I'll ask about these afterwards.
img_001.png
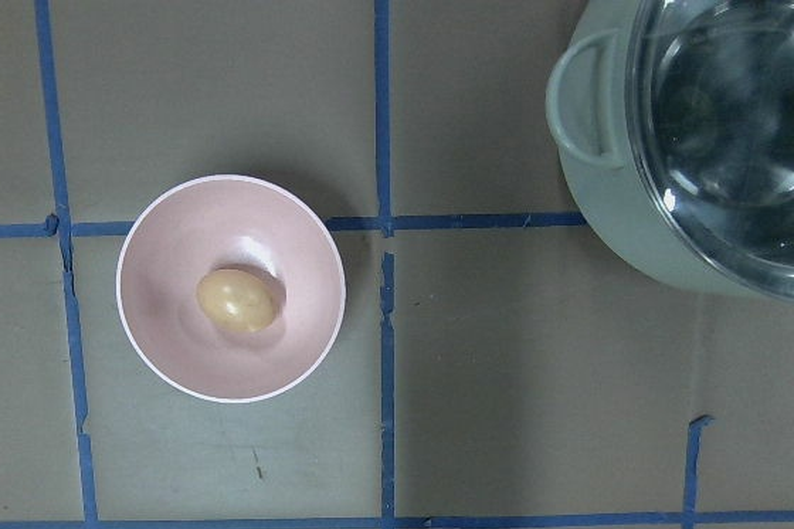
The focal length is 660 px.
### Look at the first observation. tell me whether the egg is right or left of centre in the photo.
Left

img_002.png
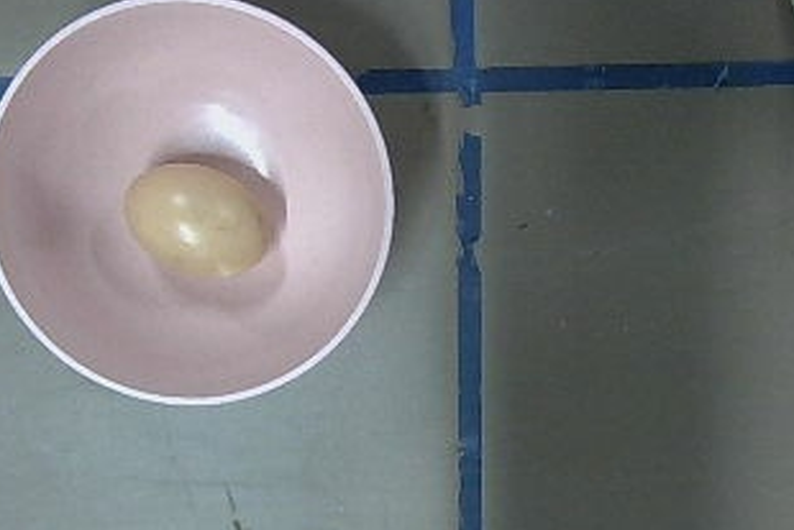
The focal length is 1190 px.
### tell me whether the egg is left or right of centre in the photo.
Left

